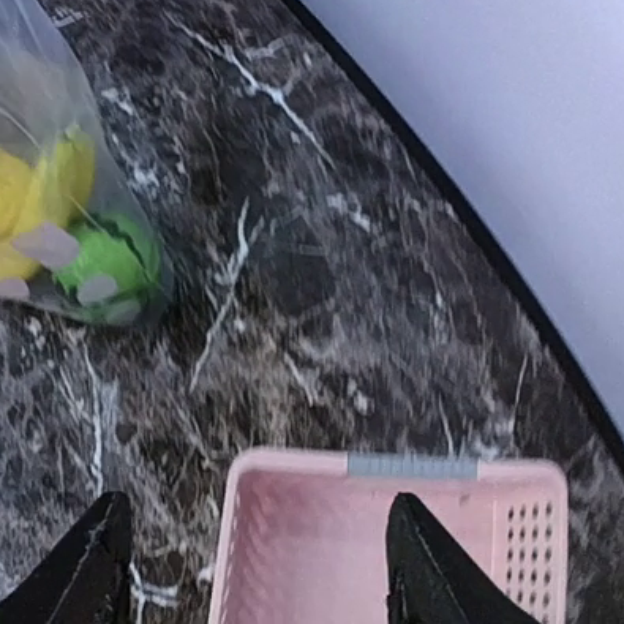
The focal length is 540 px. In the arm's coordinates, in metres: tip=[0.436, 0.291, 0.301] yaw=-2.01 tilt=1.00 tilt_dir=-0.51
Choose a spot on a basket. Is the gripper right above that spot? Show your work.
Basket: pixel (300, 560)
Spot straight below the gripper: (221, 536)
Offset right in the image ≈ 0.056 m
Offset up in the image ≈ -0.017 m
Image right, in the arm's axes = (cos(yaw), sin(yaw)) = (cos(-2.01), sin(-2.01)) = (-0.425, -0.905)
Image up, in the arm's axes = (-sin(yaw), cos(yaw)) = (0.905, -0.425)
Move = offset right × image right + offset up × image up = 0.056 × (-0.425, -0.905) + (-0.017) × (0.905, -0.425) = (-0.039, -0.043) m
Goal = tip + move = (0.436, 0.291) + (-0.039, -0.043) = (0.397, 0.248) m
Distance to move = √((-0.039)² + (-0.043)²) = 0.058 m
Lined up (within 0.02 m)? 0.058 ≥ 0.02, so no
